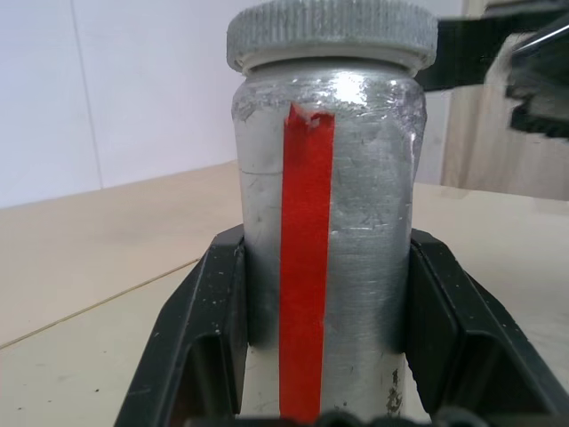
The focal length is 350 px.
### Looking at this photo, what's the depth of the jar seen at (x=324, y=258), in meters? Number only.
0.067

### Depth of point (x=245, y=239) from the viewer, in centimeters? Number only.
8.0

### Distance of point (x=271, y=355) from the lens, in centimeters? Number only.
8.0

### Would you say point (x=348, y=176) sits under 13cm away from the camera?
Yes

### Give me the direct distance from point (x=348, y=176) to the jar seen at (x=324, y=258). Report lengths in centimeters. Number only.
1.6

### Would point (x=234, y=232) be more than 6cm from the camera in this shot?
Yes

